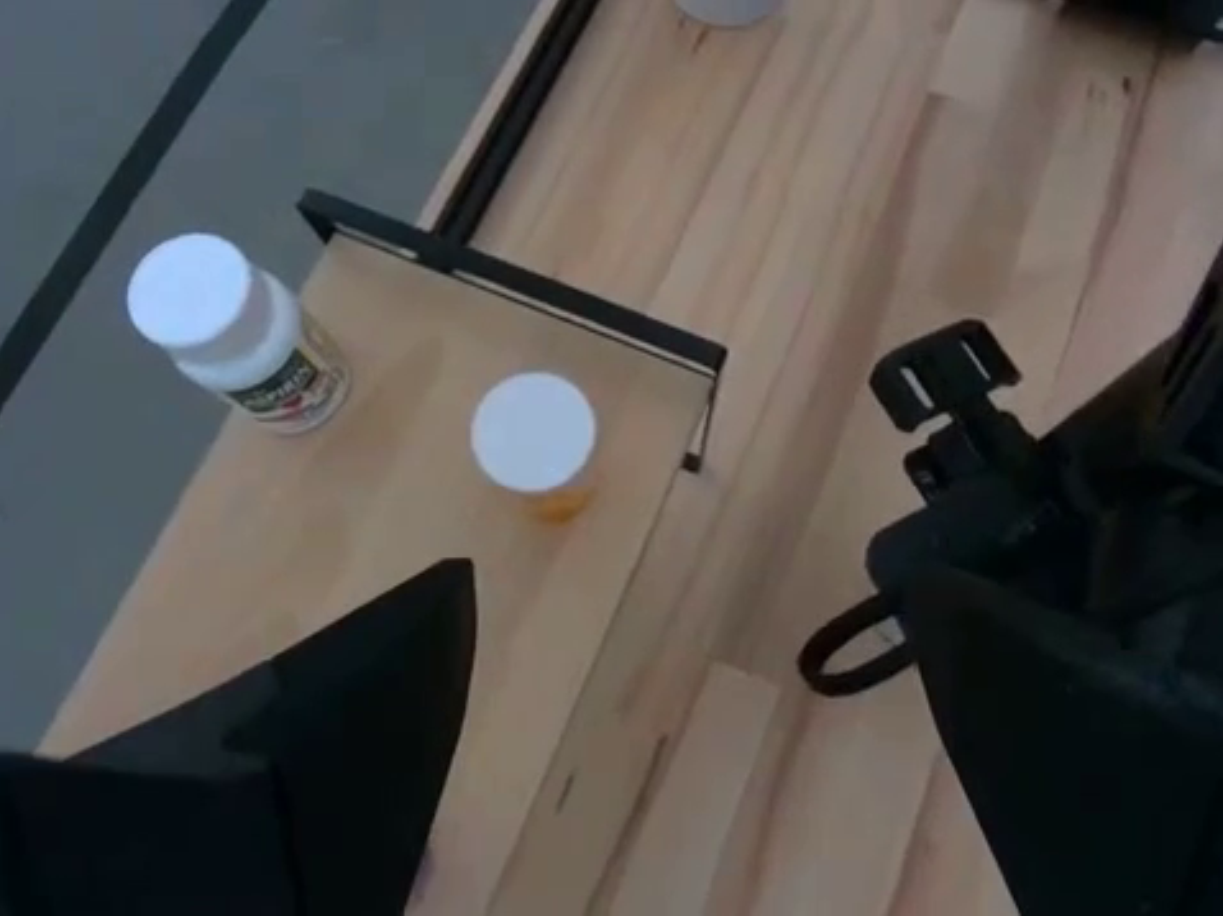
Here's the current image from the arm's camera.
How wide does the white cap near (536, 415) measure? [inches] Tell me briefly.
1.7 in or so.

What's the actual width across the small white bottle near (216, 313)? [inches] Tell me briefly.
It measures about 1.8 in.

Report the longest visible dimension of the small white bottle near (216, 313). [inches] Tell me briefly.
Looks like 3.8 in.

